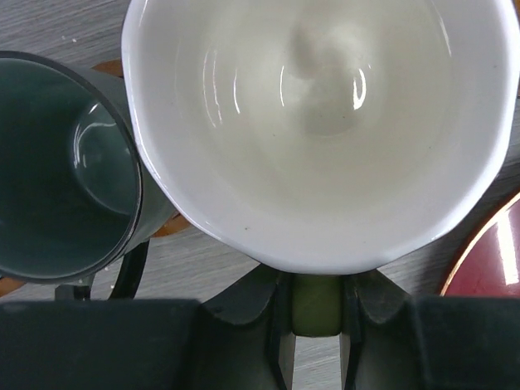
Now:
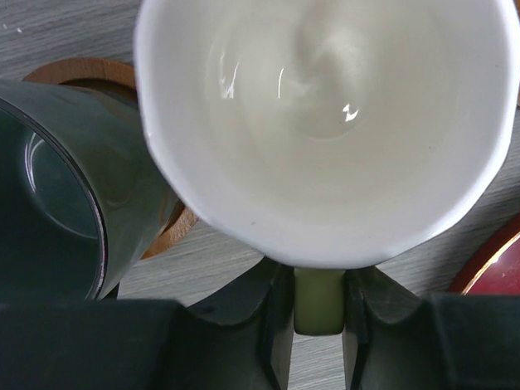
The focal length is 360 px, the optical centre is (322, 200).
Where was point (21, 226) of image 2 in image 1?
[68, 198]
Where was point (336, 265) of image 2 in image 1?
moved
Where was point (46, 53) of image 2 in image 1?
[94, 58]
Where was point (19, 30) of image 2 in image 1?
[74, 40]
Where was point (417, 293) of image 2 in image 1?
[418, 270]
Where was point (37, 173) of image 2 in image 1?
[82, 157]
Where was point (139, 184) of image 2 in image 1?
hidden
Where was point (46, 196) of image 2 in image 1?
[89, 177]
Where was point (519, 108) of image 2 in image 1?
hidden
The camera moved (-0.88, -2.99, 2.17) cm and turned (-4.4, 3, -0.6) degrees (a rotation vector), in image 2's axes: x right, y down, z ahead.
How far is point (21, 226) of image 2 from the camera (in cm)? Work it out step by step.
Match in image 1: (68, 198)
Lens distortion: small
With the camera's turn undone = (68, 198) rotated by (4.4, -3, 0.6) degrees = (38, 167)
Parallax in y = 167 − 226 = -59 px
Pixels from centre = 167 − 200 = -33 px
Depth = (focal length × move down − pixels from centre × move ahead) / parallax = (360 × (-2.99) − (-33) × 2.17) / (-59) = (-1076.4 − (-71.61)) / (-59) = -1004.79 / (-59) = 17.0 cm
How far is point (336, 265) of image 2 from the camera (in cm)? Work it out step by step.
Match in image 1: it moved, so can't triangulate
Depth ≈ 8.5 cm
